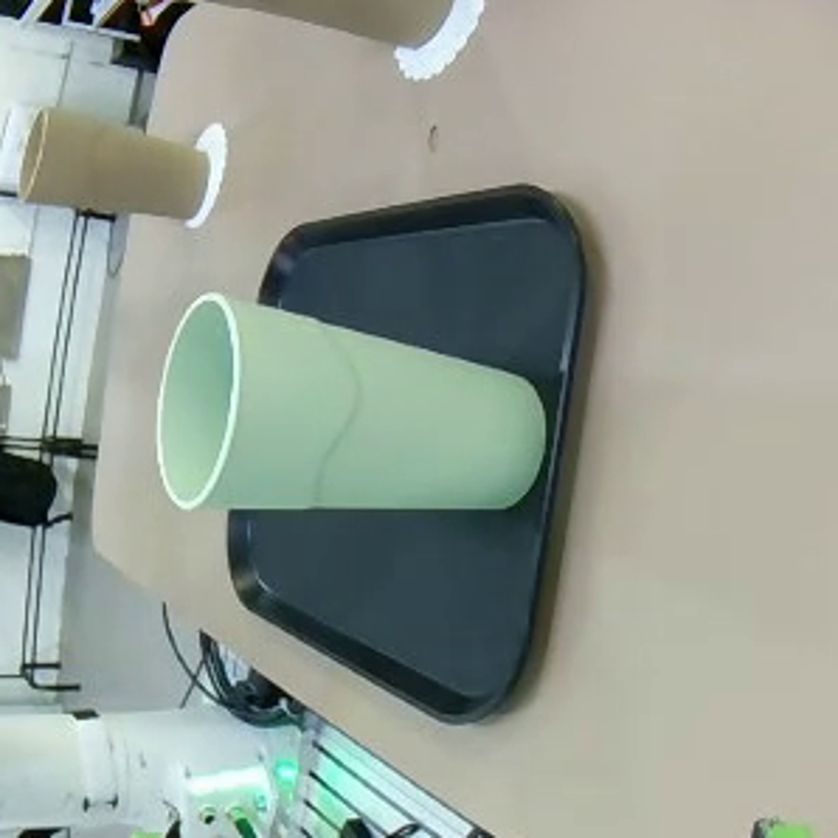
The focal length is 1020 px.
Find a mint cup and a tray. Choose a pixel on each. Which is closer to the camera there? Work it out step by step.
Mint cup: at (285, 409), depth ≈ 37.6 cm
Tray: at (417, 597), depth ≈ 54.8 cm
Comparison: 37.6 < 54.8
Closer: mint cup
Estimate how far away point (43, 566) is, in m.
4.21
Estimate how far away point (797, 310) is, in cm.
35.3
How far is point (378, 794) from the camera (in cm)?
84.1
